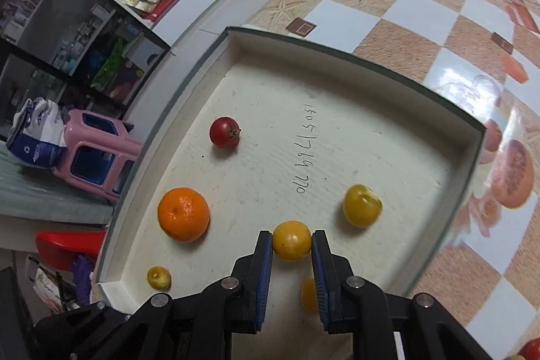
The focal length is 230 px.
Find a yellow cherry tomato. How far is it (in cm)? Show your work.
Pixel: (362, 207)
Opposite edges: (346, 192), (375, 221)
Span in the image = sqrt((375 - 346)**2 + (221 - 192)**2) = 41 px
True span ~ 2.2 cm
Distance = focal length * true span / span in the image = 230 * 2.2 / 41 = 12.3 cm
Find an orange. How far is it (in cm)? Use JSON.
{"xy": [183, 212], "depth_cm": 14.2}
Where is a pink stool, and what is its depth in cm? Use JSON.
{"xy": [105, 171], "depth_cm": 94.7}
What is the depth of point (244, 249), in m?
0.154
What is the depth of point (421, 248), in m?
0.111
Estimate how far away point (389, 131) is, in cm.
14.0
